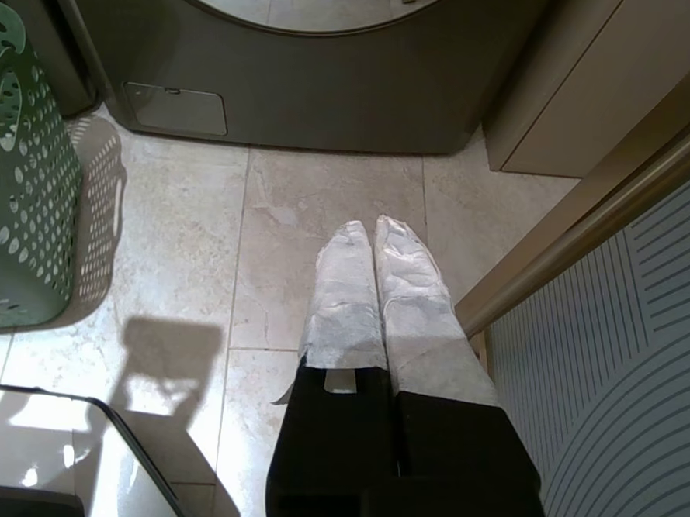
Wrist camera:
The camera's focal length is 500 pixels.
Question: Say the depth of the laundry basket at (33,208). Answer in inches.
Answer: About 24.5 in

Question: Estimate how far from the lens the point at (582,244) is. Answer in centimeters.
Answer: About 38.3 cm

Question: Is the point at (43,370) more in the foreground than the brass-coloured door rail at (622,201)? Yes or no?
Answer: No

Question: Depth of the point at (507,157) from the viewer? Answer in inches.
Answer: About 36.6 in

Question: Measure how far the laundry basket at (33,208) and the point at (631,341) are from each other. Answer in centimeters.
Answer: About 68.1 cm

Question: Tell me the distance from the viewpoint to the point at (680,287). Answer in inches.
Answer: About 14.8 in

